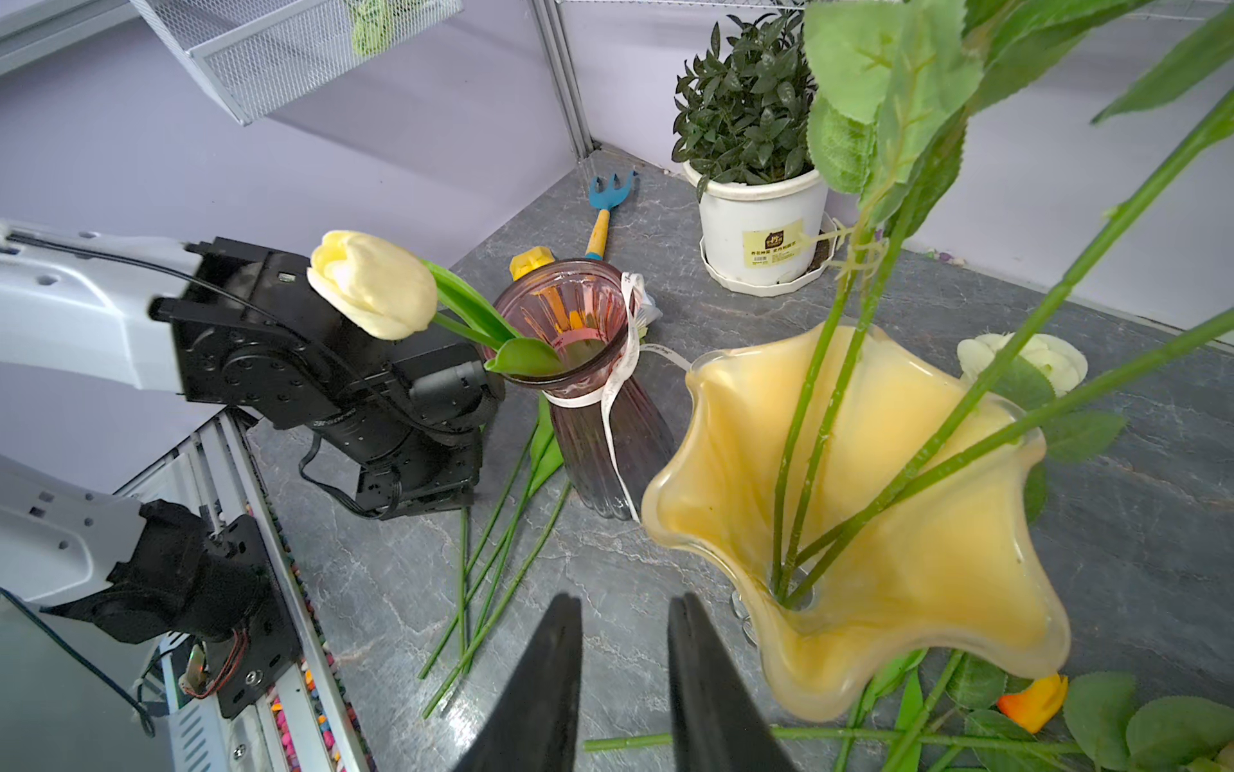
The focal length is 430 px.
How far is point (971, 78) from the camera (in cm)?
10.9
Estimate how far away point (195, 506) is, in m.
0.538
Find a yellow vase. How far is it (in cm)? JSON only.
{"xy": [940, 577], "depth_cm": 17.3}
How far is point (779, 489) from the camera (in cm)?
25.3
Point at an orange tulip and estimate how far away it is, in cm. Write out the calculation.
Pixel: (1030, 709)
Opposite edges: (1013, 721), (1058, 674)
Size in pixels = sqrt((1058 - 1013)^2 + (721 - 674)^2) = 65 px
True size: about 3.9 cm
Distance from the camera = focal length * true size / size in pixels = 430 * 3.9 / 65 = 25.8 cm
